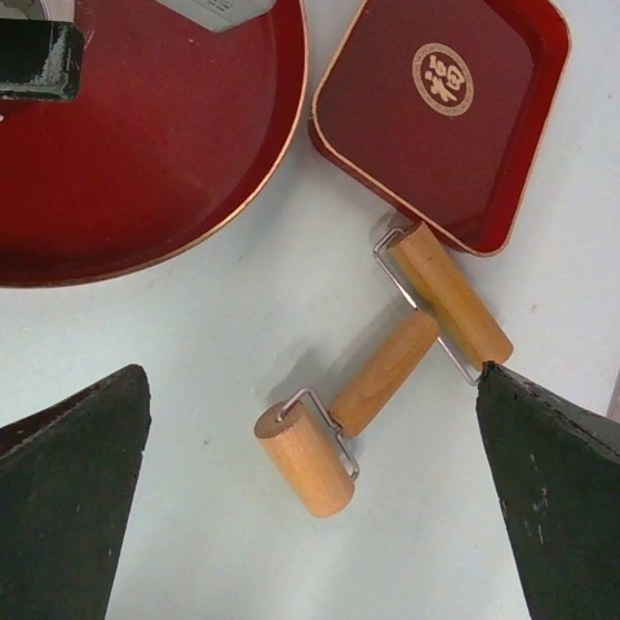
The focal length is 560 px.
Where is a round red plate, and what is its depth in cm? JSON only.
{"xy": [61, 196], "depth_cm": 27.7}
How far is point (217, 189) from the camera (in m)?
0.31
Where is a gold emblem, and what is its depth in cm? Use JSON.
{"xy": [441, 71], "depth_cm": 39.6}
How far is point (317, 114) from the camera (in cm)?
34.4
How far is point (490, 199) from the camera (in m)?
0.40
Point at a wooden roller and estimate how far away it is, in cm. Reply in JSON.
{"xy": [421, 258], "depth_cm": 33.7}
